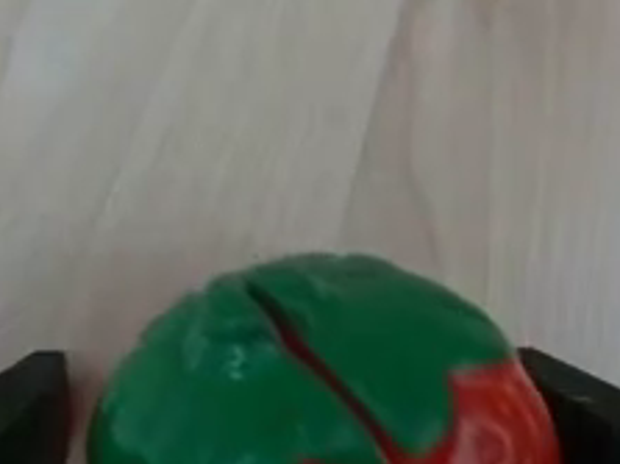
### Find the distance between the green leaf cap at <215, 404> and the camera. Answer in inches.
3.3

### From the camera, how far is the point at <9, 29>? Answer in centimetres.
11.0

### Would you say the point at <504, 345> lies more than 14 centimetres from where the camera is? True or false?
False

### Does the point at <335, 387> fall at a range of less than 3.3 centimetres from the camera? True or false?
False

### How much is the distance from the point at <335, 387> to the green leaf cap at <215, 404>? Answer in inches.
0.4

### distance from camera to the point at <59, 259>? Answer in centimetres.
10.9

